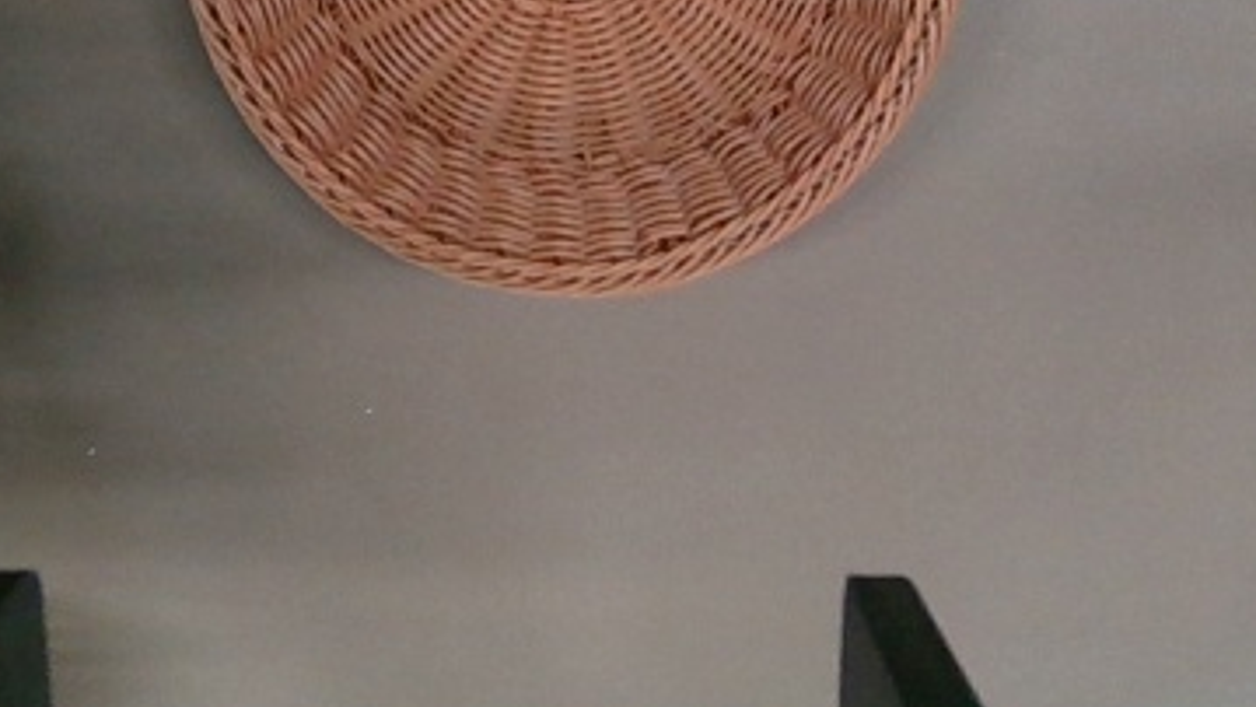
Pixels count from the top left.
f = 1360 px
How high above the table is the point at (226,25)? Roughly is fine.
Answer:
Approx. 5 cm.
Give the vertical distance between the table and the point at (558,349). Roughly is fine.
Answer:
Approx. 0 cm.
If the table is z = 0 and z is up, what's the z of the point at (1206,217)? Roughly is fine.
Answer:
Approx. 0 cm.
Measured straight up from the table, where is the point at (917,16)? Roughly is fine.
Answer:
Approx. 5 cm.
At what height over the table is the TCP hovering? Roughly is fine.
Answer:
Approx. 42 cm.
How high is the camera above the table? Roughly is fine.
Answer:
Approx. 56 cm.
